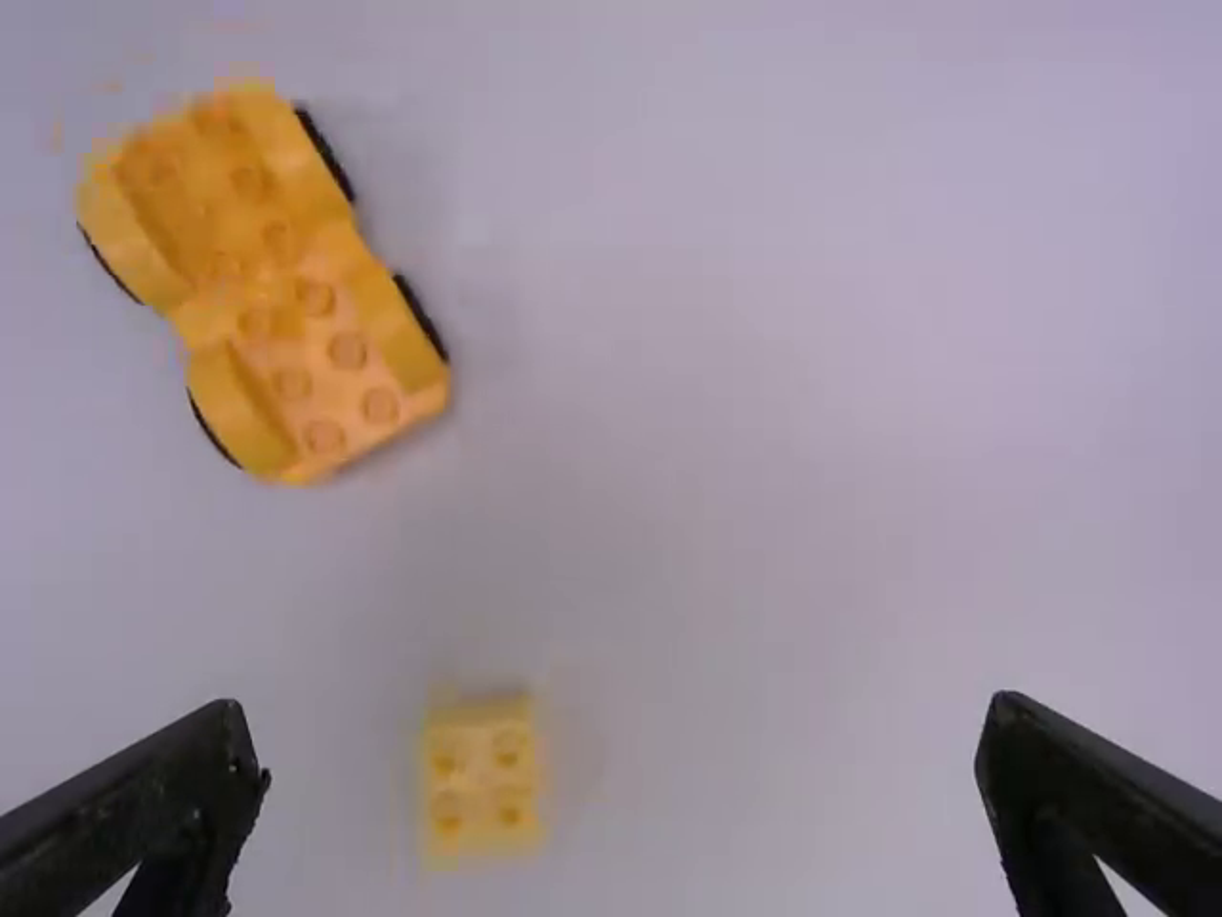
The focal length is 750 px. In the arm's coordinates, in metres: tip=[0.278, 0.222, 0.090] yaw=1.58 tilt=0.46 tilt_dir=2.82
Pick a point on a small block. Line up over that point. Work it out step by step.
Small block: at (482, 776)
Going straight down, the gripper lands at: (551, 579)
Offset right in the picture ≈ -0.020 m
Offset up in the picture ≈ -0.049 m
Picture right, in the arm's axes = (cos(yaw), sin(yaw)) = (cos(1.58), sin(1.58)) = (-0.009, 1.000)
Picture up, in the arm's axes = (-sin(yaw), cos(yaw)) = (-1.000, -0.009)
Move = offset right × picture right + offset up × picture up = -0.020 × (-0.009, 1.000) + (-0.049) × (-1.000, -0.009) = (0.049, -0.020) m
New position = tip + move = (0.278, 0.222) + (0.049, -0.020) = (0.327, 0.202) m
Length of the move = √(0.049² + (-0.020)²) = 0.053 m
Lined up before the move (within 0.02 m)? 0.053 ≥ 0.02, so no
